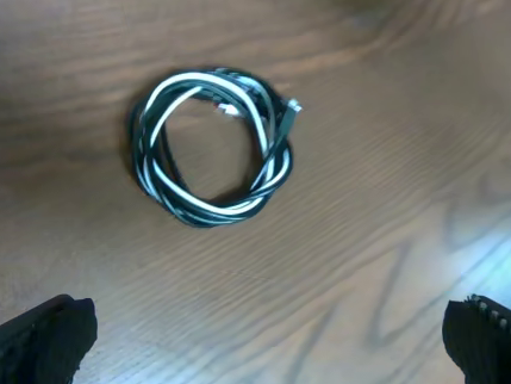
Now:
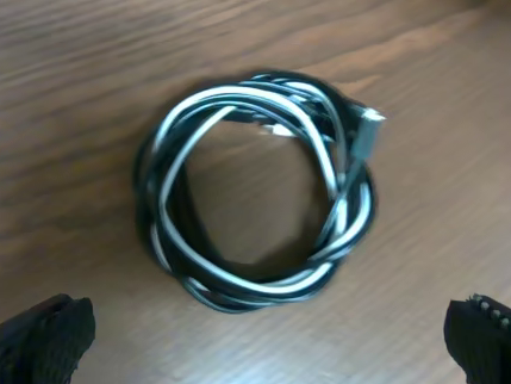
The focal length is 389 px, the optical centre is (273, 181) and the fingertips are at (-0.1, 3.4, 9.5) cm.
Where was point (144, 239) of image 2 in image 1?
[133, 173]
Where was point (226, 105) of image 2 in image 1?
[197, 86]
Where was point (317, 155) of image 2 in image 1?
[256, 128]
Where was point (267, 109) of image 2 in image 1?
[225, 92]
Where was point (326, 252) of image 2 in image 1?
[259, 190]
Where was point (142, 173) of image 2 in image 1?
[135, 127]
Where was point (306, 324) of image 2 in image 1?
[242, 241]
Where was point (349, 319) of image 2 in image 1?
[271, 241]
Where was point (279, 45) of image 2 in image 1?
[230, 51]
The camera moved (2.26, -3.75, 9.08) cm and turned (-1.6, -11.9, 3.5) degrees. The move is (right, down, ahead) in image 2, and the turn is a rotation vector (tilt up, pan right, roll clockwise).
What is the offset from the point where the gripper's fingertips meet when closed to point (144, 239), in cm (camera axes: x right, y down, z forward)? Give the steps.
Same point in image 1: (133, 173)
Lens distortion: small
With the camera's turn undone = (133, 173) rotated by (1.6, 11.9, -3.5) degrees = (218, 169)
Shift in x = 218 - 144 = 74 px
Pixels from centre = 218 - 273 = -55 px
Depth = (focal length * move right - pixels from centre * move ahead) / shift = (389 * 2.26 - (-55) * 9.08) / 74 = (879.14 - (-499.4)) / 74 = 1378.54 / 74 = 18.6 cm
Right of the camera = (x - centre x) * depth / focal length = (144 - 273) * 18.6 / 389 = -6.2 cm
Down from the camera = (y - centre y) * depth / focal length = (239 - 181) * 18.6 / 389 = 2.8 cm
From the fingertips = (right, down, depth) - fingertips = (-6.2, 2.8, 18.6) - (-0.1, 3.4, 9.5) = (-6.1, -0.6, 9.1) cm
Between the fingers? no
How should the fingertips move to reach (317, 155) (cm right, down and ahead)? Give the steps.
Same point in image 1: (256, 128)
Lens distortion: small
With the camera's turn undone = (256, 128) rotated by (1.6, 11.9, -3.5) degrees = (334, 115)
Shift in y = 115 - 155 = -40 px
Pixels from centre = 115 - 181 = -66 px
Depth = (focal length * move down - pixels from centre * move ahead) / shift = (389 * (-3.75) - (-66) * 9.08) / (-40) = (-1458.75 - (-599.28)) / (-40) = -859.47 / (-40) = 21.5 cm
Right of the camera = (x - centre x) * depth / focal length = (317 - 273) * 21.5 / 389 = 2.4 cm
Down from the camera = (y - centre y) * depth / focal length = (155 - 181) * 21.5 / 389 = -1.4 cm
From the fingertips = (right, down, depth) - fingertips = (2.4, -1.4, 21.5) - (-0.1, 3.4, 9.5) = (2.5, -4.8, 12.0) cm
Between the fingers? no
